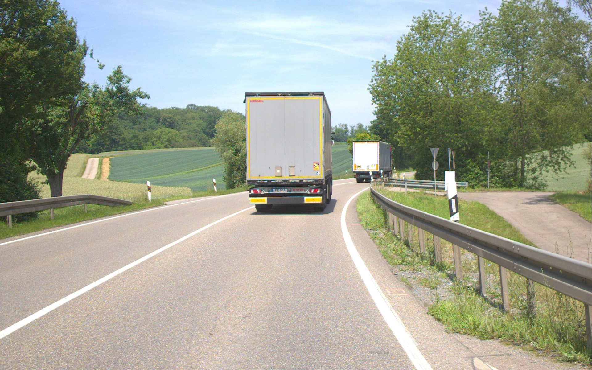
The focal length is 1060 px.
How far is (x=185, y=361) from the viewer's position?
27.6ft

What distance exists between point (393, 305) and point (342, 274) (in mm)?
3354

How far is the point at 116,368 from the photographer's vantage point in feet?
26.3

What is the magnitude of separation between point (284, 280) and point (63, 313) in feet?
12.8

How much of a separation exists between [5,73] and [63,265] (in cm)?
1588

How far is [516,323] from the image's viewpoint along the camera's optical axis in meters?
9.99

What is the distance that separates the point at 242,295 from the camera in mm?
12785

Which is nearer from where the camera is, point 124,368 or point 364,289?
point 124,368

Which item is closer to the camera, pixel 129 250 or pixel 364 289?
pixel 364 289

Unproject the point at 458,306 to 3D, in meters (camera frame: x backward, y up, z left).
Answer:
(-10.62, -1.25, -1.65)

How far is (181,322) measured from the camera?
34.5ft

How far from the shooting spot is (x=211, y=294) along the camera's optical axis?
1284cm

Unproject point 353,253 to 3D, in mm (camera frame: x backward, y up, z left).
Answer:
(-19077, -1294, -1069)

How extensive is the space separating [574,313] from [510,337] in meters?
0.74

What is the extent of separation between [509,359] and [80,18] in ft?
96.0

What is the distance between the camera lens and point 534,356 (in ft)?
27.9

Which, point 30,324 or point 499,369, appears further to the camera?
point 30,324

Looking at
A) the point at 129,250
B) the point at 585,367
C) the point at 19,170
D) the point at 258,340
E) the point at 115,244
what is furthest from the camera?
the point at 19,170

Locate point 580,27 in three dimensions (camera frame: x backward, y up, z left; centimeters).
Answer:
(-5957, 859, -1616)

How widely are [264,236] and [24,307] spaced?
1231 cm

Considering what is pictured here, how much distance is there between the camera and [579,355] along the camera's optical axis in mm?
8163

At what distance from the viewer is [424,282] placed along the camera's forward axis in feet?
46.5

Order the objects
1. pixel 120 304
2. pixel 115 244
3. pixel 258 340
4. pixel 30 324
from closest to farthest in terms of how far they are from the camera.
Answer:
pixel 258 340, pixel 30 324, pixel 120 304, pixel 115 244
